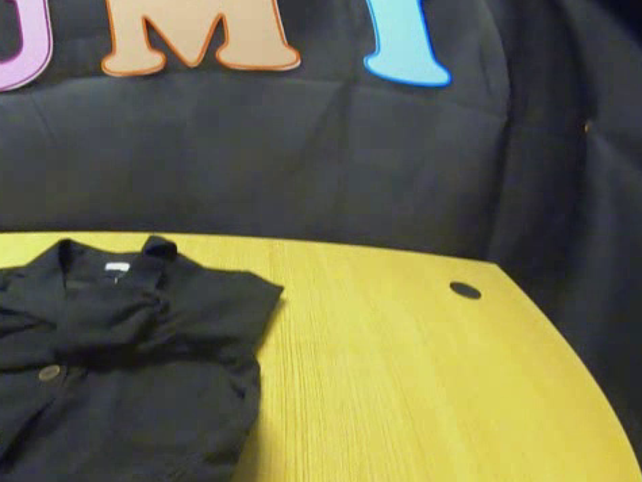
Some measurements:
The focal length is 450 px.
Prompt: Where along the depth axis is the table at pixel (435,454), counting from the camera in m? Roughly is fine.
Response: It's 0.36 meters away.

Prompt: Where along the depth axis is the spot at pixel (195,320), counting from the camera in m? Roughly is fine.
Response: It's 0.47 meters away.

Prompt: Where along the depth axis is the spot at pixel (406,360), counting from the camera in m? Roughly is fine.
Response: It's 0.50 meters away.

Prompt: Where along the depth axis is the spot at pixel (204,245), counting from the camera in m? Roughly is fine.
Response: It's 0.76 meters away.

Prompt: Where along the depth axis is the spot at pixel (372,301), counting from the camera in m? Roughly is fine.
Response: It's 0.65 meters away.

